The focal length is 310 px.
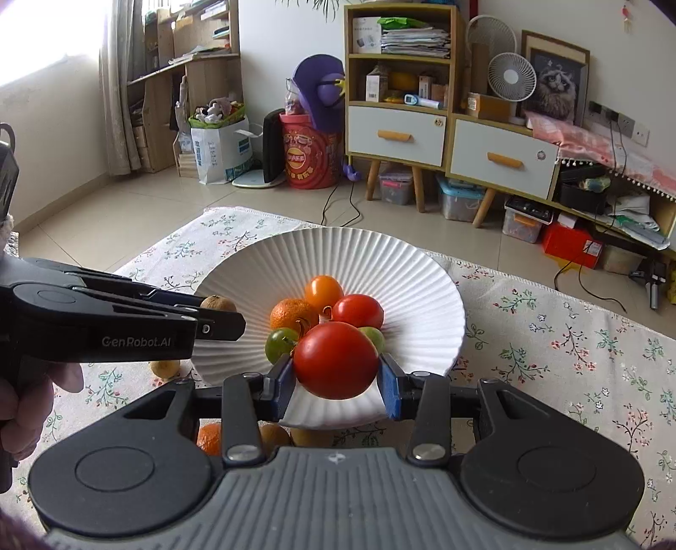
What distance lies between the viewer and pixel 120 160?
1.646m

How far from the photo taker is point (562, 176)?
2.547 feet

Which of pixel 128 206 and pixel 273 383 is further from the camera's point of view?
pixel 128 206

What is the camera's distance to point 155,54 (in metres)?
1.544

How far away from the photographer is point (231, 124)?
132.6 cm

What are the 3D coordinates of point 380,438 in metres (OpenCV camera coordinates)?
(0.029, 0.096, 0.183)

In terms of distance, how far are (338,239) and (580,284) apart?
953mm

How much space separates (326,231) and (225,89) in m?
1.684

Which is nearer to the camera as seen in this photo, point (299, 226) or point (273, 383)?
point (273, 383)

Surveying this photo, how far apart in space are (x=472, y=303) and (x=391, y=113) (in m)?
0.912

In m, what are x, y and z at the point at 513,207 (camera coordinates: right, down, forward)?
(0.626, -0.277, 0.951)

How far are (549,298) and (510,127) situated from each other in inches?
31.42

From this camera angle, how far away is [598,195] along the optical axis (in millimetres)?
723

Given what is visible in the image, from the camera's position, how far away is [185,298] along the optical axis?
19.1cm

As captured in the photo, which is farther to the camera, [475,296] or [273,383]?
[475,296]

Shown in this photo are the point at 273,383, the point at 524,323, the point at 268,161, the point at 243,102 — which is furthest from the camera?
the point at 243,102

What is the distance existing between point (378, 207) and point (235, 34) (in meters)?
1.292

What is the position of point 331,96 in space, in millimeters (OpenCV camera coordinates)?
(-15, -741, 1064)

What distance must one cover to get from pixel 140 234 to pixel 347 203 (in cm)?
88.2

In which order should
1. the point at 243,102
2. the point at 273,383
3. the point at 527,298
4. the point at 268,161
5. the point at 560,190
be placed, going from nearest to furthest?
the point at 273,383 → the point at 527,298 → the point at 560,190 → the point at 268,161 → the point at 243,102

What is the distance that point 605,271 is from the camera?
854 mm

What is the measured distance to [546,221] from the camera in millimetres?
890

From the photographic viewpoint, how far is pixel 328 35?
3.470 feet
